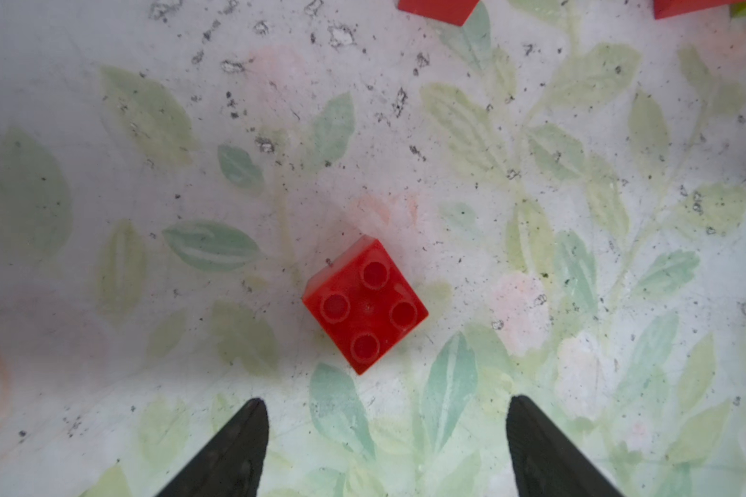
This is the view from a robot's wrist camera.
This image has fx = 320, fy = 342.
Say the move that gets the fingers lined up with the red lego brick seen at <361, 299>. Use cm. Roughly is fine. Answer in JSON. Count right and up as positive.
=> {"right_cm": -1, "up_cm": 2}
